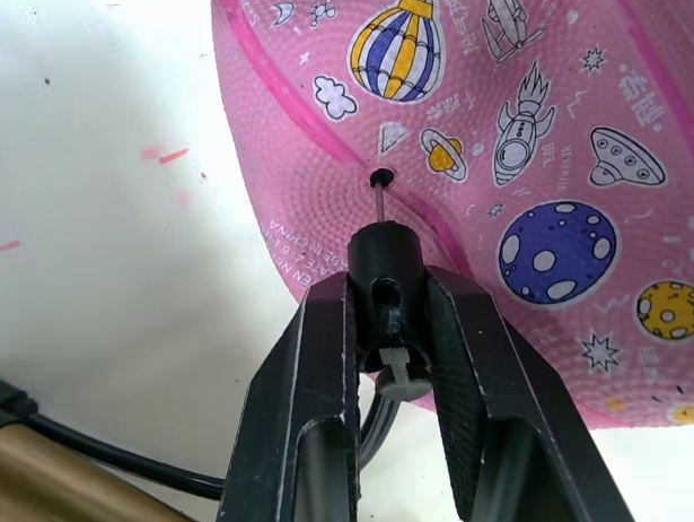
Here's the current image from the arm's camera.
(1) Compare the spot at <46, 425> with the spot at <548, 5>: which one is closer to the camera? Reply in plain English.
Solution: the spot at <548, 5>
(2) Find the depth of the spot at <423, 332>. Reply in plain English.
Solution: I'd estimate 8.9 cm.
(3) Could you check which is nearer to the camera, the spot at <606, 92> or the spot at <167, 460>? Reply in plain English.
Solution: The spot at <606, 92> sits closer.
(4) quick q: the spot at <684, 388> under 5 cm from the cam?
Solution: No
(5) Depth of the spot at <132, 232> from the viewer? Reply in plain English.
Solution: Its depth is about 20.8 cm.
